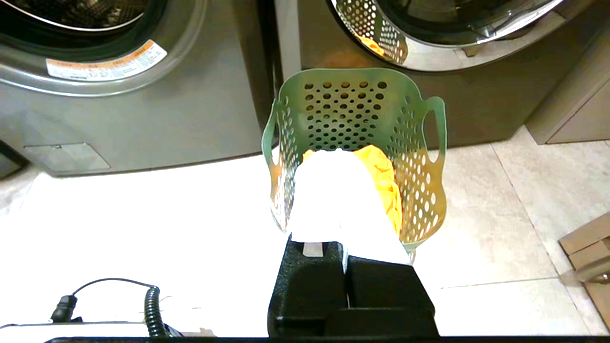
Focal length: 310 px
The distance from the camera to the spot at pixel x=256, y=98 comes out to 28.5 inches.
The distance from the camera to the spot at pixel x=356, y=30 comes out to 21.8 inches.
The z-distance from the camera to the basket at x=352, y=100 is 27.1 inches.
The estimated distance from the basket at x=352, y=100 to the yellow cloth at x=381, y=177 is 7.2 inches.
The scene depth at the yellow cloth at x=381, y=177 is 26.4 inches.
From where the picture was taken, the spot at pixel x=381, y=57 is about 23.6 inches away.
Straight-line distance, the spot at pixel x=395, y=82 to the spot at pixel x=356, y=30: 5.6 inches.
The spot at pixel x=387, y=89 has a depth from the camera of 25.8 inches.
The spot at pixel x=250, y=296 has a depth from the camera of 26.6 inches.
